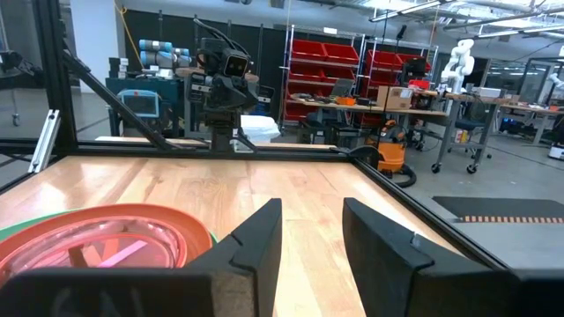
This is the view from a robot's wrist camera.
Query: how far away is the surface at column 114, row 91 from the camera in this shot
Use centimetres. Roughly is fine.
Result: 245 centimetres
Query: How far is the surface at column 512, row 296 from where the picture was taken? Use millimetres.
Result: 36 millimetres
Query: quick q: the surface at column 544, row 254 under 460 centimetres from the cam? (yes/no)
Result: yes
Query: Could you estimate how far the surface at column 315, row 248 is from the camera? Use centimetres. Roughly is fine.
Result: 41 centimetres
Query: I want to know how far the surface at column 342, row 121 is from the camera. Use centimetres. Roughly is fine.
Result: 352 centimetres
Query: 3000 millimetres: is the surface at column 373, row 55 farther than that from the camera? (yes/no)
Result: yes
